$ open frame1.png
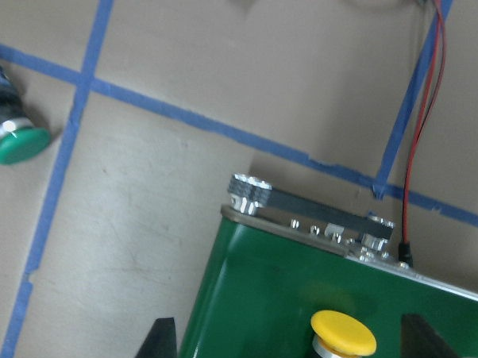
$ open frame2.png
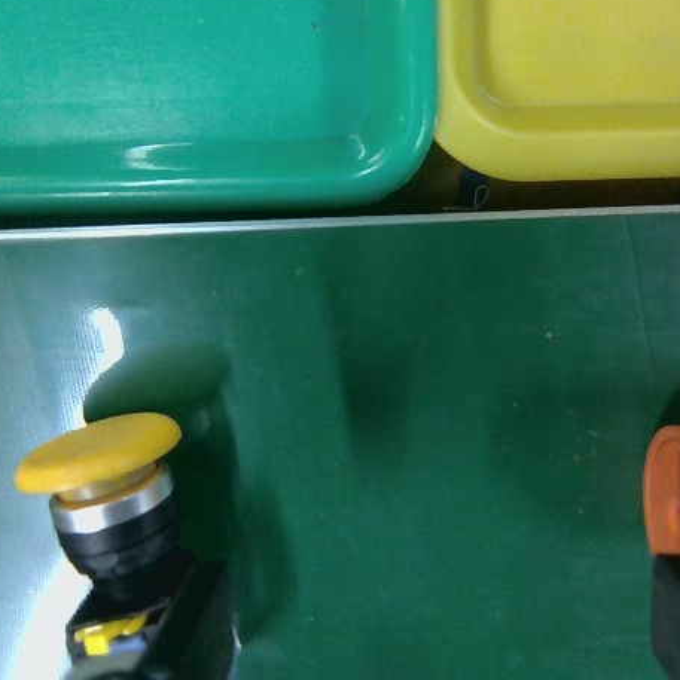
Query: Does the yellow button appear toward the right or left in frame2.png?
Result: Left
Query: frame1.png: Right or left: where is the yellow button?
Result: Right
